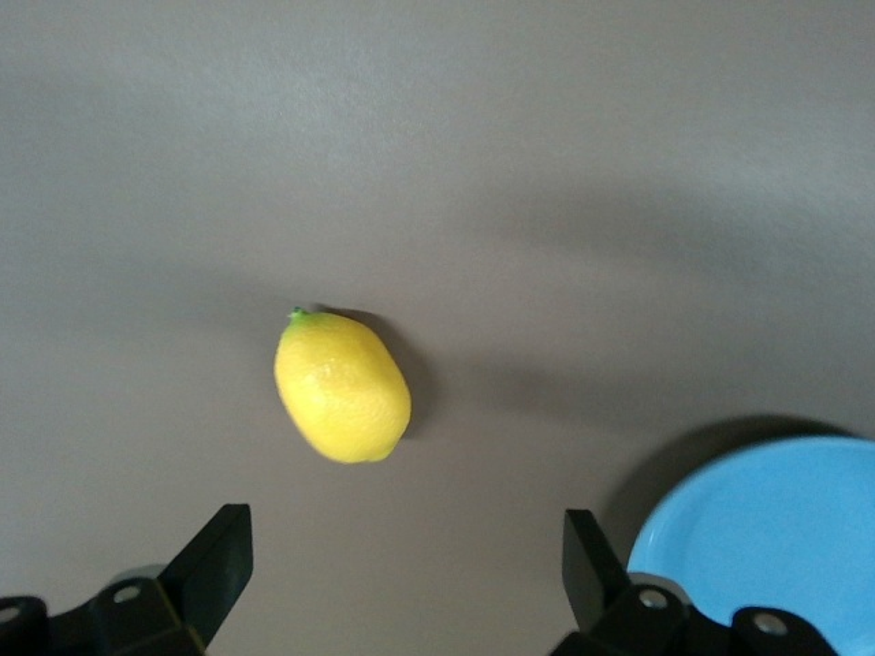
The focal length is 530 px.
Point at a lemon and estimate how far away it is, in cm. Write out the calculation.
Location: (342, 388)
Edges: (294, 312), (385, 456)
Span in pixels = sqrt((385 - 294)**2 + (456 - 312)**2) = 170 px
Actual span ~ 9.1 cm
Depth = focal length * actual span / span in pixels = 530 * 9.1 / 170 = 28.4 cm
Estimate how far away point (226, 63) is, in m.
0.274
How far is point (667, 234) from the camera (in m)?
0.281
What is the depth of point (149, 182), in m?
0.296
